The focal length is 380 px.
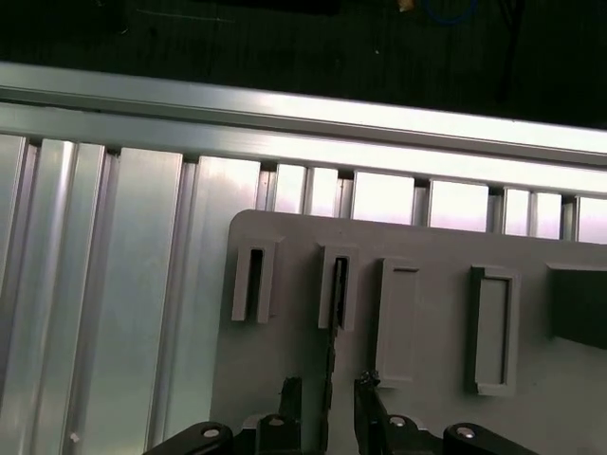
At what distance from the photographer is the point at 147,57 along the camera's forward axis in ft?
3.394

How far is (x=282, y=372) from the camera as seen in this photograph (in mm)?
178

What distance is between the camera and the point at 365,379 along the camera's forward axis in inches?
6.21

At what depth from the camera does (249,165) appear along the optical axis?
19.1 cm

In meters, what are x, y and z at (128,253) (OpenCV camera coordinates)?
(-0.086, 0.010, 0.186)

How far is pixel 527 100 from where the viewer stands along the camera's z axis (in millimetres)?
1079

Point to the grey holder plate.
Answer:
[427,242]

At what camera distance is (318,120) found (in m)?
0.194

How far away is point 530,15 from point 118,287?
1.371m

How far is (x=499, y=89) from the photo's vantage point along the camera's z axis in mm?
1073

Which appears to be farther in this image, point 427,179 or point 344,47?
point 344,47

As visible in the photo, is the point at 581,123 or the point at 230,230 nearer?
the point at 230,230

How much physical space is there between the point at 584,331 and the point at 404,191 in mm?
101

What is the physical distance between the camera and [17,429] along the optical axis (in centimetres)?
17.8

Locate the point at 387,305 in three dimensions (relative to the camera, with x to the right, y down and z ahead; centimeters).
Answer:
(3.9, 3.4, 17.2)

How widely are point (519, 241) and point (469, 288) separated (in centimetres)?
3.6

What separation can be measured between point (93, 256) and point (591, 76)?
1406mm

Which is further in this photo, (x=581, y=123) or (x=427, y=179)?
(x=581, y=123)
